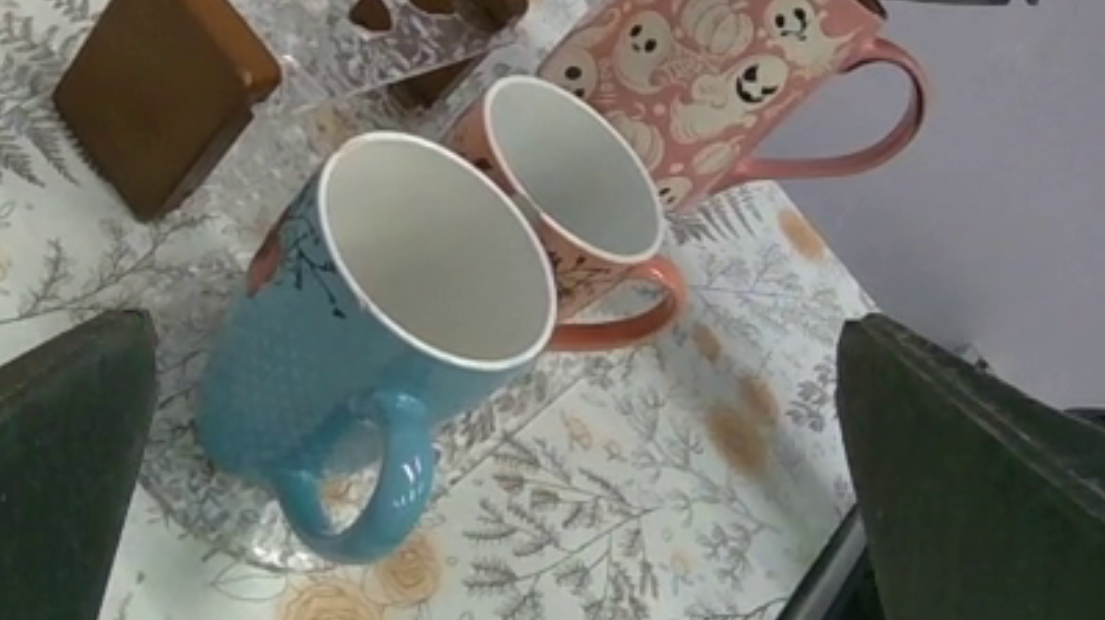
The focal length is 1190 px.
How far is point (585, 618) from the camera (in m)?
0.44
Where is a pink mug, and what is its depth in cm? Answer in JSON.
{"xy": [718, 34], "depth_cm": 44.8}
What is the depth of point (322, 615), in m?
0.37
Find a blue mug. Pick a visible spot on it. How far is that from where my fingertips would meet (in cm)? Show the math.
Where the fingertips would meet: pixel (498, 334), depth ≈ 14.9 cm
Blue mug: pixel (433, 267), depth ≈ 37.9 cm
Forward = object depth − fingertip depth = 37.9 − 14.9 = 23.0 cm
Right of the fingertips ≈ -2.4 cm
Down from the fingertips ≈ 0.7 cm
Total distance = √(forward² + right² + down²) = √(23.0² + (-2.4)² + 0.7²) = 23.1 cm
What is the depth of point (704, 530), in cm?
51.7
